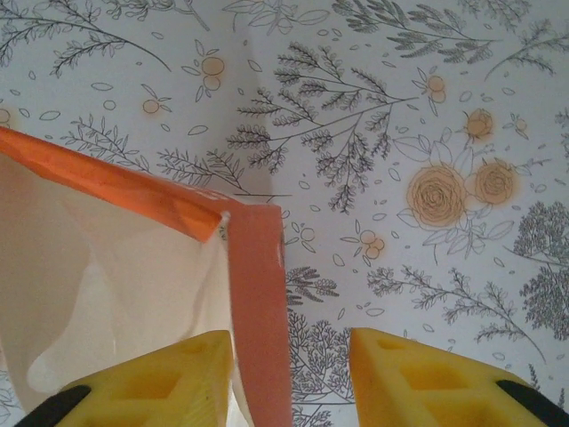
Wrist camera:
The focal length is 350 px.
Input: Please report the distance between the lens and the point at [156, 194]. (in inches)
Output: 2.7
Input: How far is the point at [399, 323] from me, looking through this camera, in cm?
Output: 21.2
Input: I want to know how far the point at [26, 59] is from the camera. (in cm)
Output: 19.0
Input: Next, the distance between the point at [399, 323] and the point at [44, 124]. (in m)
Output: 0.235
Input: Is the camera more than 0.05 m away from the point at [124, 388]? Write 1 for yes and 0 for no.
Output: 1
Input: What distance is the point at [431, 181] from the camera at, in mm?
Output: 218
